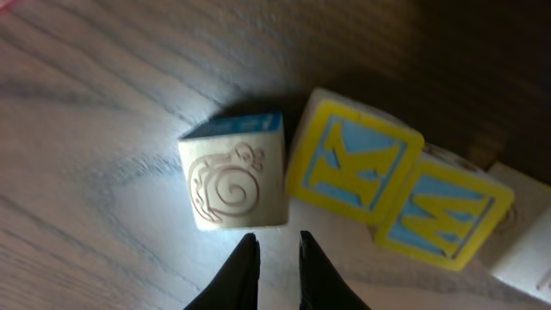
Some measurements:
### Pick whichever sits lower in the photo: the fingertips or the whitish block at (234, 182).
In the photo, the fingertips appear lower than the whitish block at (234, 182).

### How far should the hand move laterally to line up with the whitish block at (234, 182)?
It's 0.4 inches left.

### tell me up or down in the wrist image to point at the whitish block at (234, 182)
Looks like up.

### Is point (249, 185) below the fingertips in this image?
No.

